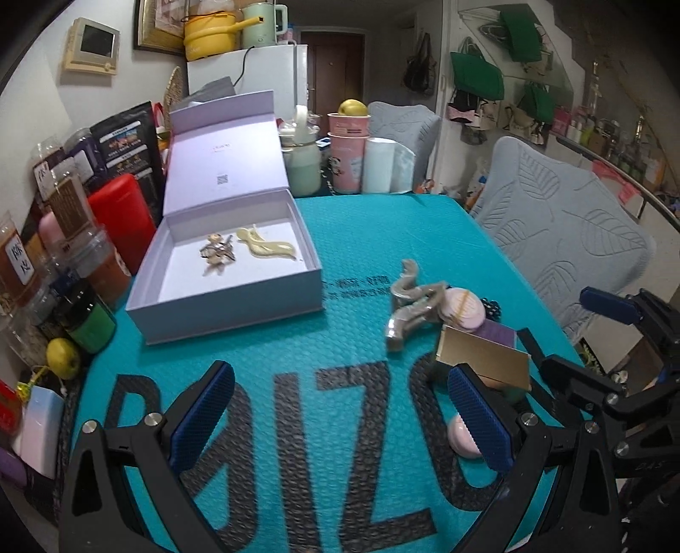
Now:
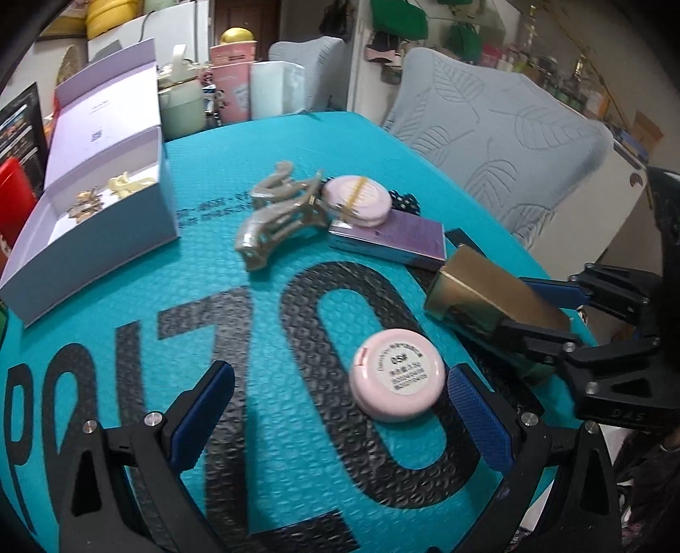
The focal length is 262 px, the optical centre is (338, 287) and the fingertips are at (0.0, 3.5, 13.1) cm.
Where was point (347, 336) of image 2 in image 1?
[449, 403]
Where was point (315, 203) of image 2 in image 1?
[437, 309]
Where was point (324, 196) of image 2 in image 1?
[443, 305]
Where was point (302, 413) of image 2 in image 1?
[418, 448]
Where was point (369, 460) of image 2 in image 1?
[451, 479]
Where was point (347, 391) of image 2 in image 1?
[445, 437]
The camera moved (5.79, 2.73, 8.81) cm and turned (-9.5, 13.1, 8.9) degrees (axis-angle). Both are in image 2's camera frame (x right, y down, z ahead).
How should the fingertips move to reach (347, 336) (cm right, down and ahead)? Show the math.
Same point in image 1: (449, 403)
Lens distortion: too large to triangulate
Depth ≈ 15.5 cm
Right of the camera = (x − centre x) × depth / focal length = (347 − 338) × 15.5 / 262 = 0.5 cm
Down from the camera = (y − centre y) × depth / focal length = (336 − 287) × 15.5 / 262 = 2.9 cm
From the fingertips = (right, down, depth) − fingertips = (0.5, 2.9, 15.5) − (0.0, 3.5, 13.1) = (0.5, -0.6, 2.4) cm
Would the fingertips close on that exact spot? no
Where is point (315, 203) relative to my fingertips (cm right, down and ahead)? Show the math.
Same point in image 1: (437, 309)
Lens distortion: too large to triangulate
Depth ≈ 18.9 cm
Right of the camera ≈ -1.7 cm
Down from the camera ≈ -6.3 cm
From the fingertips = (right, down, depth) − fingertips = (-1.7, -6.3, 18.9) − (0.0, 3.5, 13.1) = (-1.7, -9.8, 5.8) cm
Would the fingertips close on that exact spot? no
